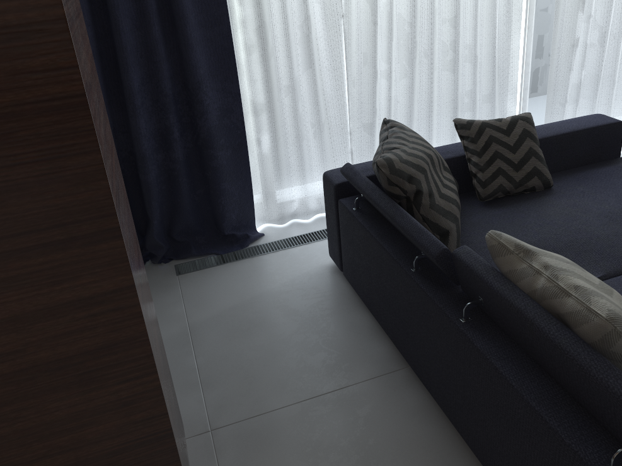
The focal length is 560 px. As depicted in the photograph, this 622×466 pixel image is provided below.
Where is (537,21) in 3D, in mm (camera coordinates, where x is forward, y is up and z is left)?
(3364, 1320, -1416)

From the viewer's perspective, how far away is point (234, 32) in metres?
2.65

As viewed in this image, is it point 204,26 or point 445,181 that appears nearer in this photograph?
point 445,181

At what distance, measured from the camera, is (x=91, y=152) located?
105cm

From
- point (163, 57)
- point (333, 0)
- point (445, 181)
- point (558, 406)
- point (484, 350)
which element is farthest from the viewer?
point (333, 0)

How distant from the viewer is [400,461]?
70.9 inches

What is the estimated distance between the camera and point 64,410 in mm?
1287

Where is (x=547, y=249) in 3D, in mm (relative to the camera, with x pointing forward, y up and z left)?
(2167, -61, -919)

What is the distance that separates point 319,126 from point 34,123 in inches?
82.7

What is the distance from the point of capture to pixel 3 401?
1229 millimetres

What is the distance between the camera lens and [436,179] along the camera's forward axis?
2.19m

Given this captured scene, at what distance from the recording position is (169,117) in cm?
267

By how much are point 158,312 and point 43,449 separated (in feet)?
4.26

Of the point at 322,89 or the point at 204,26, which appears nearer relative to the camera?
the point at 204,26

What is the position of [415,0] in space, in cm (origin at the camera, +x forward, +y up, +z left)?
(284, 122, -55)

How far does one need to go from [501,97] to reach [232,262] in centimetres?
190

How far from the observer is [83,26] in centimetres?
127

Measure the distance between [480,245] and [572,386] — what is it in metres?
0.94

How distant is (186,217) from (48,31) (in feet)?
6.68

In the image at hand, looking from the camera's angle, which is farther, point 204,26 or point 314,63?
point 314,63

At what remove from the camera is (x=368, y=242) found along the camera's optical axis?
7.27 feet

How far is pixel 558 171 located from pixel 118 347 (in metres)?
2.41

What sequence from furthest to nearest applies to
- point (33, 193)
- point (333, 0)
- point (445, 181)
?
point (333, 0), point (445, 181), point (33, 193)
